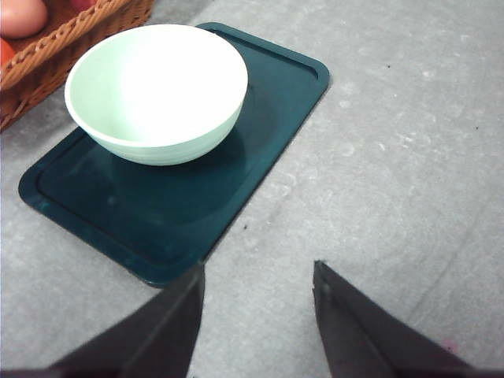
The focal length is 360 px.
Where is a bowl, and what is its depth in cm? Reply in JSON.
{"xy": [156, 92], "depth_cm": 32.2}
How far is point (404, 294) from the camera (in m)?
0.250
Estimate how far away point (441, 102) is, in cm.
35.2
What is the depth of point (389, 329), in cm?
8.1
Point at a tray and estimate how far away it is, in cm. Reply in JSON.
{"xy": [158, 220], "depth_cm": 27.2}
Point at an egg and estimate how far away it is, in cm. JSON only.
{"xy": [24, 17], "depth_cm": 35.4}
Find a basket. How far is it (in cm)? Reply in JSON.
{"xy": [37, 70], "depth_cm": 30.5}
